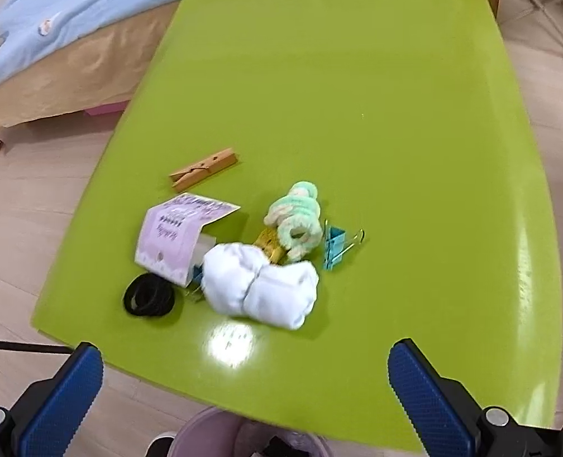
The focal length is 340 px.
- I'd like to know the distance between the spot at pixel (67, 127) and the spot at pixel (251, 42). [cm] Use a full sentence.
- The estimated distance from the spot at pixel (251, 42) to the spot at pixel (67, 127) is 109.5 centimeters.
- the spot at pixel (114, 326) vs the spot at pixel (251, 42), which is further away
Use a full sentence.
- Of the spot at pixel (114, 326) and the spot at pixel (251, 42), the more distant from the viewpoint is the spot at pixel (251, 42).
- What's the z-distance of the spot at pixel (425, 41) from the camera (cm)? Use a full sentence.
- Seen from the camera, the spot at pixel (425, 41) lies at a depth of 32.0 centimeters.
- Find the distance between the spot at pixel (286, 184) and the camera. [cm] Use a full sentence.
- From the viewpoint of this photo, the spot at pixel (286, 184) is 27.0 centimeters away.
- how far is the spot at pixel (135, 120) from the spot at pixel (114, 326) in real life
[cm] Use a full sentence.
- Between the spot at pixel (114, 326) and the spot at pixel (135, 120), the distance is 24.1 centimeters.
